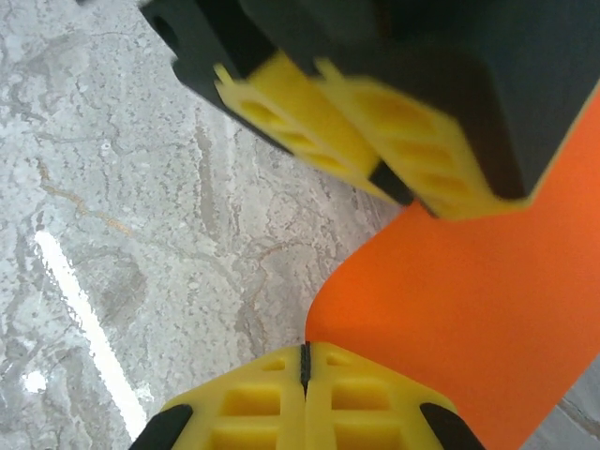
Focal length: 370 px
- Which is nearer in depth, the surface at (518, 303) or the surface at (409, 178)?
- The surface at (518, 303) and the surface at (409, 178) differ in depth, and the closer of them is the surface at (409, 178).
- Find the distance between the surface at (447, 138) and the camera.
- The distance from the camera to the surface at (447, 138) comes out to 0.050 m.
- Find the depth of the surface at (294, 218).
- In camera coordinates, the surface at (294, 218) has a depth of 0.142 m.
